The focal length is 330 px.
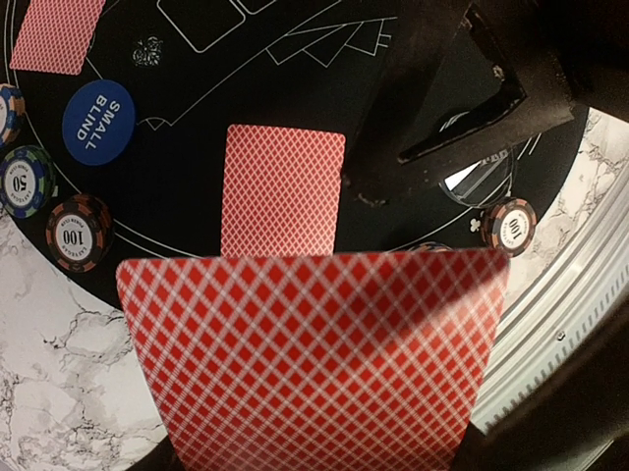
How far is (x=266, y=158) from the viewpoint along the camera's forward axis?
17.0 cm

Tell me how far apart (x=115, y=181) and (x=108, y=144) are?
0.069ft

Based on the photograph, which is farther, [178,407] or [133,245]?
[133,245]

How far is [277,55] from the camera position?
157 millimetres

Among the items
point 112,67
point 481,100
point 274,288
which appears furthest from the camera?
point 481,100

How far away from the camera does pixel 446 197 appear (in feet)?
0.63

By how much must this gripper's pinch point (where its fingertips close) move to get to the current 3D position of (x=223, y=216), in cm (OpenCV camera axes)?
(-5.4, -6.7, 8.2)

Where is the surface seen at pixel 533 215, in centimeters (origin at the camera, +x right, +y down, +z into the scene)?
(14.2, -1.8, 19.0)

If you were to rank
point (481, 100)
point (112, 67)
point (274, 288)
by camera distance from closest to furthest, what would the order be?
point (274, 288) → point (112, 67) → point (481, 100)

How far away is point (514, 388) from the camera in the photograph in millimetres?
259

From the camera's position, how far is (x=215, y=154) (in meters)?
0.17

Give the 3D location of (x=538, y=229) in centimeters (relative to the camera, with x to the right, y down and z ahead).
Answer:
(16.4, -1.0, 21.3)

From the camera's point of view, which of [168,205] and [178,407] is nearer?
[178,407]

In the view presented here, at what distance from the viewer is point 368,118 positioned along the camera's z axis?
76 mm

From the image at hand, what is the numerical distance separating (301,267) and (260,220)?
137 millimetres

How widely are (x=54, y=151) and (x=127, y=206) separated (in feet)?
0.20

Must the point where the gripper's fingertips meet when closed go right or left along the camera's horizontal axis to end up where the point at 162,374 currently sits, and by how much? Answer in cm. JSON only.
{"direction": "left", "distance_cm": 2.8}

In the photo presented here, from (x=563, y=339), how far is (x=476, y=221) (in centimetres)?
18.2

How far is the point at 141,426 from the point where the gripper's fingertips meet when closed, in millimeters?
203

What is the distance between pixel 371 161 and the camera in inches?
3.25

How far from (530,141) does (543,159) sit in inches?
0.71

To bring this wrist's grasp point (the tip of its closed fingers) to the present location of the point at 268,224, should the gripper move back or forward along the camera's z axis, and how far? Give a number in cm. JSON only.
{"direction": "forward", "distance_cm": 8.7}

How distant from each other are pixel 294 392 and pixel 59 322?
217mm

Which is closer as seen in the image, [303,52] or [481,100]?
[303,52]

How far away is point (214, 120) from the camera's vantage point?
0.528 feet

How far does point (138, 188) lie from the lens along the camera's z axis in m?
0.16

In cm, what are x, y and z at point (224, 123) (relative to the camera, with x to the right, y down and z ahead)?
(-5.1, -6.3, 16.2)
